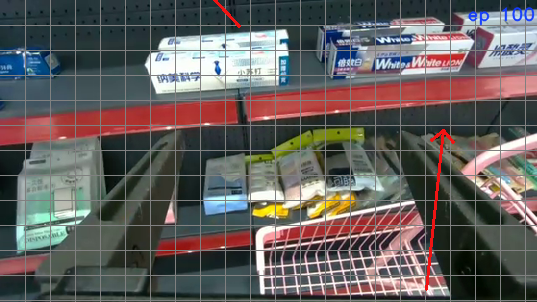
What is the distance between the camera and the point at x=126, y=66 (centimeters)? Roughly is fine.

Roughly 53 centimetres from the viewpoint.

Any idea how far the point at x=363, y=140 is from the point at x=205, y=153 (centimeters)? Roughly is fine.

I'd say 50 centimetres.

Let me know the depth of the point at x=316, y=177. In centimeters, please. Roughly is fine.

Its depth is about 76 centimetres.

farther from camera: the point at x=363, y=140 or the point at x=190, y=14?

The farther one is the point at x=363, y=140.

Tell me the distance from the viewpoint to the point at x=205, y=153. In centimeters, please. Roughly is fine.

About 90 centimetres.

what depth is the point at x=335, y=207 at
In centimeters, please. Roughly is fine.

74 centimetres.

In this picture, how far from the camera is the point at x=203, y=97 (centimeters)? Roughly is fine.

I'd estimate 43 centimetres.

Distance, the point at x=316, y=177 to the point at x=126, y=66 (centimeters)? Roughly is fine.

That's roughly 52 centimetres.

